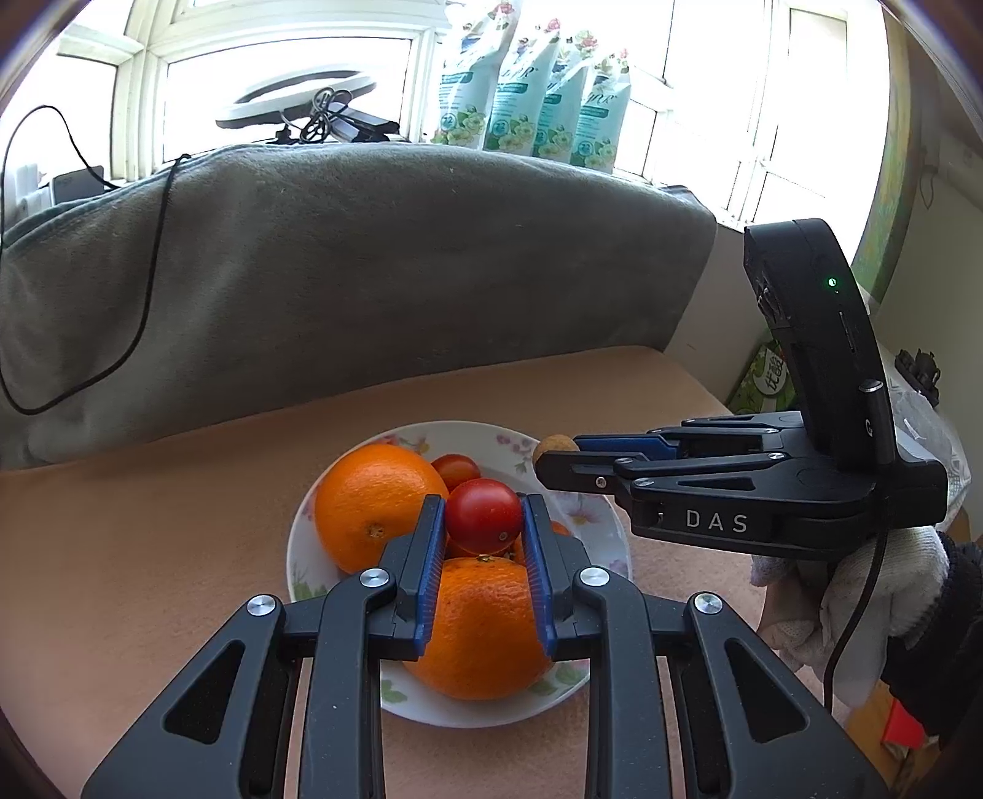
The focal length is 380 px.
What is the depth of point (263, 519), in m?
0.195
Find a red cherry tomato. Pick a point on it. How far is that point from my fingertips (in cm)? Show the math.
Where the fingertips would meet: at (483, 507), depth: about 13.1 cm
Red cherry tomato: at (483, 515), depth: about 10.6 cm
Ahead = object depth - fingertip depth = 10.6 - 13.1 = -2.5 cm
Right of the fingertips: about 0.0 cm
Down from the fingertips: about -0.4 cm
Straight-line distance = sqrt(ahead^2 + right^2 + down^2) = sqrt((-2.5)^2 + 0.0^2 + (-0.4)^2) = 2.5 cm
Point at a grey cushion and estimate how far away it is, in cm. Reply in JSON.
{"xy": [369, 259], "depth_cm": 20.7}
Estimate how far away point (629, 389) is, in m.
0.346
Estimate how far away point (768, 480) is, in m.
0.088
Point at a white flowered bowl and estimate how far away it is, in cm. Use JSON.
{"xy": [584, 523], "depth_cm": 20.7}
